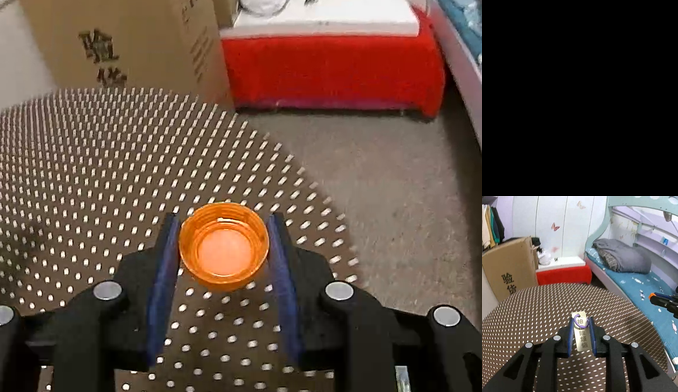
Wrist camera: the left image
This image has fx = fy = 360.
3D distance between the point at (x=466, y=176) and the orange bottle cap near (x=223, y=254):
47.7 inches
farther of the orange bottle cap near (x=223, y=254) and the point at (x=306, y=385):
the point at (x=306, y=385)
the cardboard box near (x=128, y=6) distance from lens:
28.9 inches
